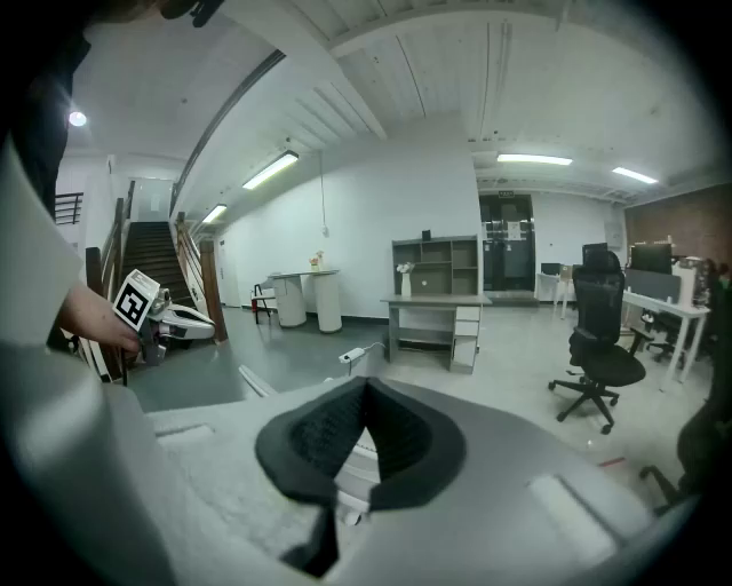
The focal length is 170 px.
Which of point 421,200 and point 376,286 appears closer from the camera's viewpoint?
point 421,200

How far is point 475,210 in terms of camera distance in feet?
5.298

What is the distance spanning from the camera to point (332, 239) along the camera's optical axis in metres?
2.442

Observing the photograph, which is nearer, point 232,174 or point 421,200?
point 421,200

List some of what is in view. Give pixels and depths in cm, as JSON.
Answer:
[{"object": "desk", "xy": [440, 306], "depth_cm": 151.0}]

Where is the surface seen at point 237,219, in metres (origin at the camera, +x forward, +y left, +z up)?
(3.508, 3.205, 1.814)

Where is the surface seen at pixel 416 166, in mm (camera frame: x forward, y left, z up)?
(1784, -612, 1529)

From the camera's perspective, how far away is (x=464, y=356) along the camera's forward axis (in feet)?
4.933

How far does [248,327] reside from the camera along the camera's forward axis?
7.817ft

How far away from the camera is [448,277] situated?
6.024 ft

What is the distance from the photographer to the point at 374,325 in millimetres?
2284

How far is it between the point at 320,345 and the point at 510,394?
1.875m

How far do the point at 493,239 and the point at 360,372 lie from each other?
4592 millimetres

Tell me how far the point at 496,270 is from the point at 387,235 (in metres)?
3.653

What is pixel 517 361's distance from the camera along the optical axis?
4.868 ft

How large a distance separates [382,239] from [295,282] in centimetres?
137.2

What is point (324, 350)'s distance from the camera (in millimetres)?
1659

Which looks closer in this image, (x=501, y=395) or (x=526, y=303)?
(x=501, y=395)
